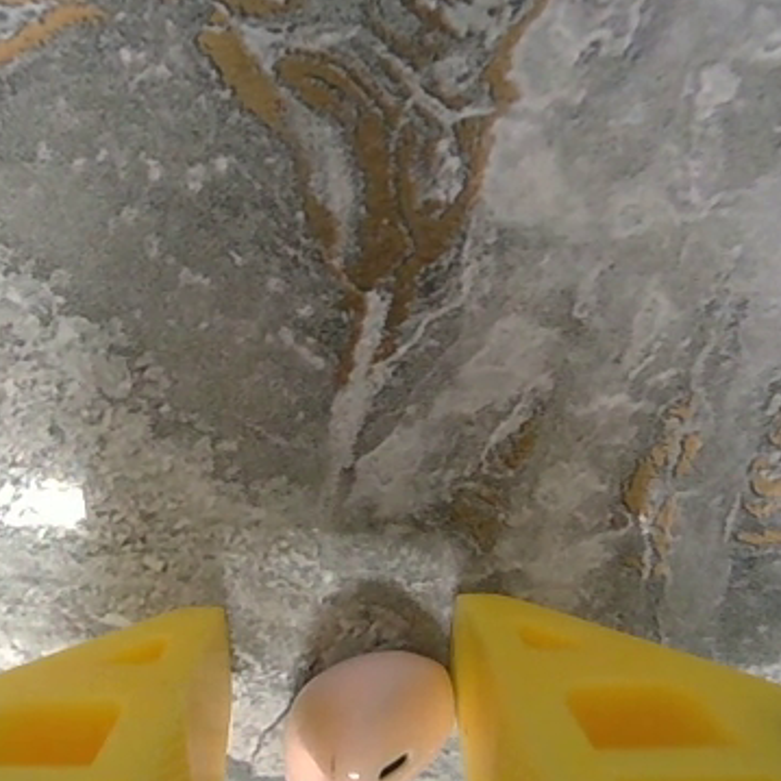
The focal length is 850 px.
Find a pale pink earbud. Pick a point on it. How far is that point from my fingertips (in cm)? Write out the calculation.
Where the fingertips would meet: pixel (341, 640), depth ≈ 9.3 cm
Pale pink earbud: pixel (373, 727), depth ≈ 8.9 cm
Forward = object depth - fingertip depth = 8.9 - 9.3 = -0.4 cm
Right of the fingertips ≈ 0.3 cm
Down from the fingertips ≈ 0.8 cm
Straight-line distance = sqrt(forward^2 + right^2 + down^2) = sqrt((-0.4)^2 + 0.3^2 + 0.8^2) = 0.9 cm
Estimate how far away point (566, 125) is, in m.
0.073
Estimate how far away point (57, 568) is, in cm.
9.2
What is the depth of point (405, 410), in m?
0.084
